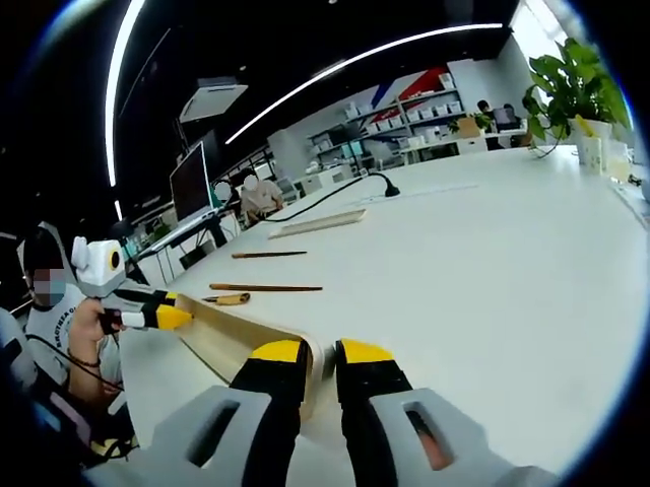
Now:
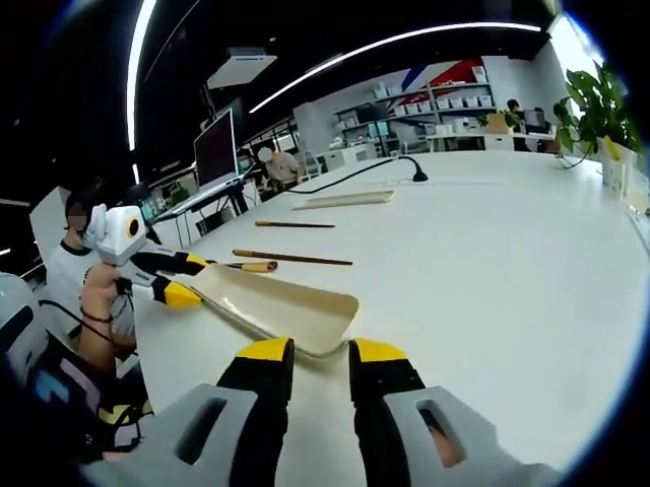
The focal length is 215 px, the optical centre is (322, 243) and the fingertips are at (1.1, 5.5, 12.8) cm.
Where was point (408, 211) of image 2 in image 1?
[382, 227]
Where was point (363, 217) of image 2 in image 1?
[335, 240]
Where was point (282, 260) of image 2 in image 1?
[255, 291]
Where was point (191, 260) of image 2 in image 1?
[170, 297]
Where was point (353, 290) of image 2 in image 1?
[327, 315]
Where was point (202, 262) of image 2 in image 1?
[181, 298]
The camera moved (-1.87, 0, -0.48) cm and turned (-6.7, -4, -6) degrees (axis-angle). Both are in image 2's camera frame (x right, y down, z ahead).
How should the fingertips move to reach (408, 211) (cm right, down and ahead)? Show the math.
Match in image 1: (382, 227)
Lens distortion: small
Without the rotation = (382, 227) rotated by (6.7, 4, 6) degrees = (402, 208)
Disparity in x = 402 − 408 = -6 px, too small to triangulate
Estimated depth ≈ 31.4 cm
Right of the camera ≈ 13.6 cm
Down from the camera ≈ -5.0 cm
Offset = (right, down, depth) − fingertips = (13.6, -5.0, 31.4) − (1.1, 5.5, 12.8) = (12.5, -10.5, 18.6) cm
If I closed now, would that point be between the fingertips? no
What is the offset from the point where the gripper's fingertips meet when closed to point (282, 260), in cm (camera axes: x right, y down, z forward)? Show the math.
Match in image 1: (255, 291)
Lens distortion: too large to triangulate
Estimated depth ≈ 28.5 cm
Right of the camera = (x − centre x) × depth ÷ focal length = (282 − 322) × 28.5 ÷ 215 = -5.3 cm
Down from the camera = (y − centre y) × depth ÷ focal length = (260 − 243) × 28.5 ÷ 215 = 2.3 cm
Offset = (right, down, depth) − fingertips = (-5.3, 2.3, 28.5) − (1.1, 5.5, 12.8) = (-6.4, -3.2, 15.7) cm
If I closed now, would that point be between the fingertips? no
